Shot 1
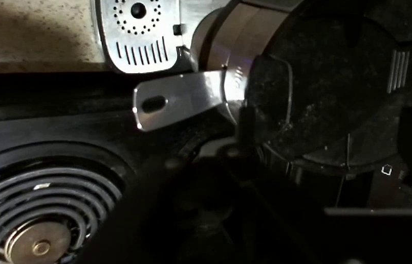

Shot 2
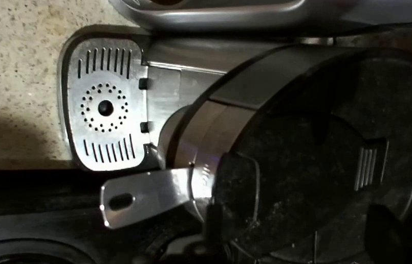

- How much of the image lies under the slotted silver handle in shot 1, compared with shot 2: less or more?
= more
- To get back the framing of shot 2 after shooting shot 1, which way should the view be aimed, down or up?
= up
